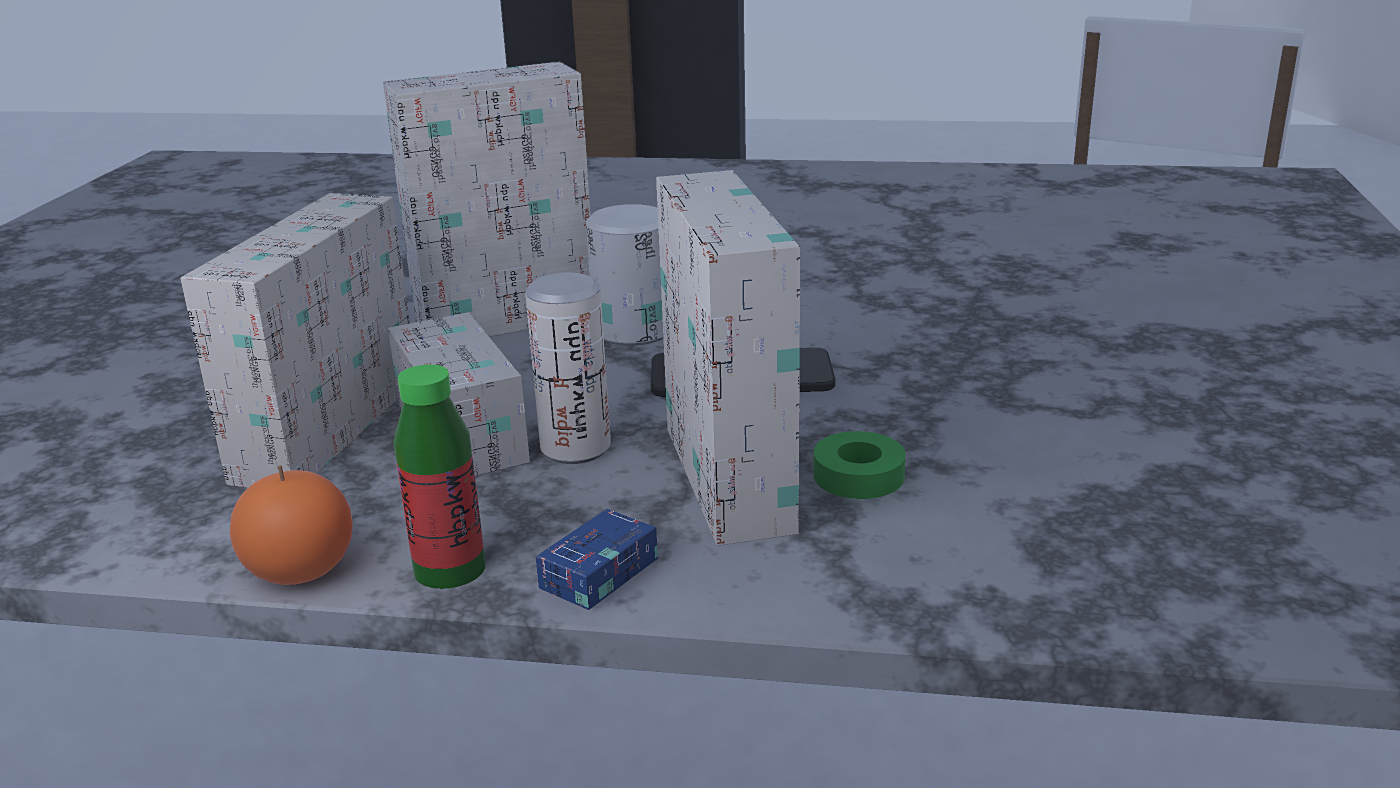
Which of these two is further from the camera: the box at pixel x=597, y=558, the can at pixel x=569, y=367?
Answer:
the can
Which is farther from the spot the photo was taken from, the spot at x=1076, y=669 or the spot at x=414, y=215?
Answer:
the spot at x=414, y=215
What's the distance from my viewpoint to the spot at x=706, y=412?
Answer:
roughly 81.3 cm
